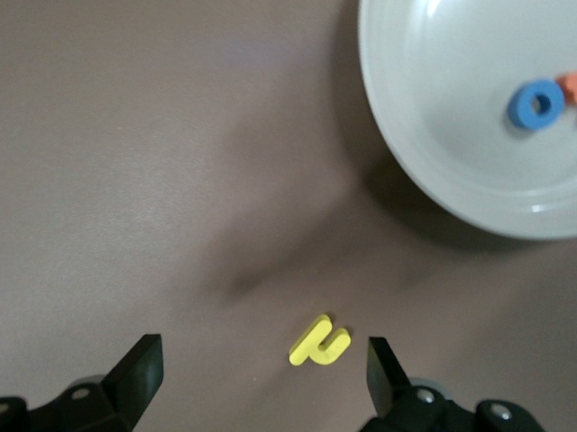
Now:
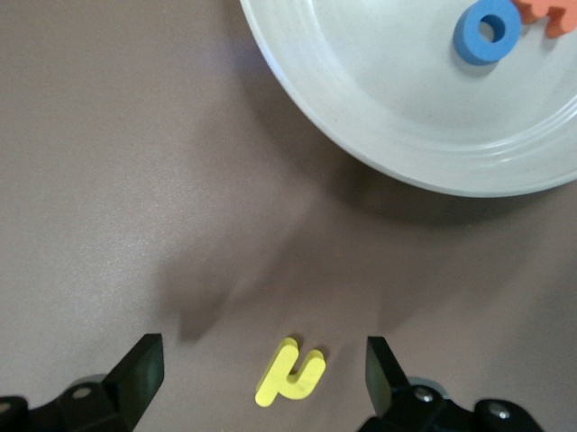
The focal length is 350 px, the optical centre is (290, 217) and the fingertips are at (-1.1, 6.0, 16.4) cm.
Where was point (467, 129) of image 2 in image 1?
[502, 177]
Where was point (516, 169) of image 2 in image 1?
[533, 217]
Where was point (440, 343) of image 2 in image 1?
[441, 343]
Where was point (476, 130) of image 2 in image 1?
[509, 179]
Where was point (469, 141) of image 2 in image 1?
[501, 187]
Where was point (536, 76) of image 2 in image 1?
[565, 147]
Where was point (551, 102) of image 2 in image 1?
[572, 170]
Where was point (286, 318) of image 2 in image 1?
[323, 298]
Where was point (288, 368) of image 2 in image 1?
[321, 338]
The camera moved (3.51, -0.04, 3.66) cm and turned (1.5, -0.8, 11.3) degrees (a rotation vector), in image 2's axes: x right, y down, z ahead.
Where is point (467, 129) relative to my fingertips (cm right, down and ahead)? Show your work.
Same point in image 1: (502, 177)
Lens distortion: small
With the camera's turn undone = (502, 177) rotated by (-1.5, 0.8, -11.3) degrees = (497, 145)
Disparity in x = 497 − 467 = 30 px
Pixels from centre = 497 − 290 = 207 px
Depth = (focal length × move right − pixels from centre × move ahead) ÷ disparity = (350 × 3.51 − 207 × 3.66) ÷ 30 = (1228.5 − 757.62) ÷ 30 = 470.88 ÷ 30 = 15.7 cm
Right of the camera = (x − centre x) × depth ÷ focal length = (467 − 290) × 15.7 ÷ 350 = 7.9 cm
Down from the camera = (y − centre y) × depth ÷ focal length = (129 − 217) × 15.7 ÷ 350 = -3.9 cm
From the fingertips = (right, down, depth) − fingertips = (7.9, -3.9, 15.7) − (-1.1, 6.0, 16.4) = (9.0, -9.9, -0.7) cm
Would the fingertips close on that exact spot? no
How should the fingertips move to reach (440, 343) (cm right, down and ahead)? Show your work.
Same point in image 1: (441, 343)
Lens distortion: small
With the camera's turn undone = (441, 343) rotated by (-1.5, 0.8, -11.3) degrees = (471, 321)
Disparity in x = 471 − 440 = 31 px
Pixels from centre = 471 − 290 = 181 px
Depth = (focal length × move right − pixels from centre × move ahead) ÷ disparity = (350 × 3.51 − 181 × 3.66) ÷ 31 = (1228.5 − 662.46) ÷ 31 = 566.04 ÷ 31 = 18.3 cm
Right of the camera = (x − centre x) × depth ÷ focal length = (440 − 290) × 18.3 ÷ 350 = 7.8 cm
Down from the camera = (y − centre y) × depth ÷ focal length = (343 − 217) × 18.3 ÷ 350 = 6.6 cm
From the fingertips = (right, down, depth) − fingertips = (7.8, 6.6, 18.3) − (-1.1, 6.0, 16.4) = (8.9, 0.6, 1.9) cm
Would the fingertips close on that exact spot? no
